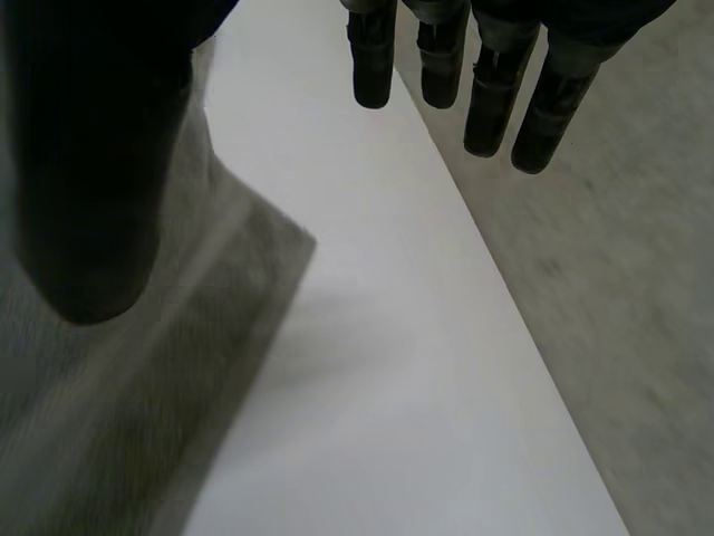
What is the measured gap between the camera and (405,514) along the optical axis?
0.377 metres

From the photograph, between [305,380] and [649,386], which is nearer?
[305,380]

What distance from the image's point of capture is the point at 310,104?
0.552 meters

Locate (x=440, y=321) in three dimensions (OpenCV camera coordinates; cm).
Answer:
(10.3, 6.7, 52.4)

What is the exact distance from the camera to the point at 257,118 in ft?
1.547

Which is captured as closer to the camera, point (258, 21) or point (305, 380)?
point (305, 380)

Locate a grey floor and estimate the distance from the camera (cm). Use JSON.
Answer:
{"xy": [624, 336], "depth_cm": 56.6}

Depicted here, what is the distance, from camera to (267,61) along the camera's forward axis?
0.530 m

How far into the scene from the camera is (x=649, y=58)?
0.540 m

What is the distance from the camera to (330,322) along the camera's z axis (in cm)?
42.3

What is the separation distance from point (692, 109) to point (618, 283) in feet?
0.723

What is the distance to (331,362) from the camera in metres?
0.405

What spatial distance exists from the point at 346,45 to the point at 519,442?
2.025 ft

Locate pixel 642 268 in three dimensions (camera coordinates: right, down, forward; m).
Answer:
(0.365, 0.005, 0.551)

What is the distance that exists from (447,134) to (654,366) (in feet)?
1.474

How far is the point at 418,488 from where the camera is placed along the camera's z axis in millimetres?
397

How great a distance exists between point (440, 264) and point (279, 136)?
25.8 centimetres
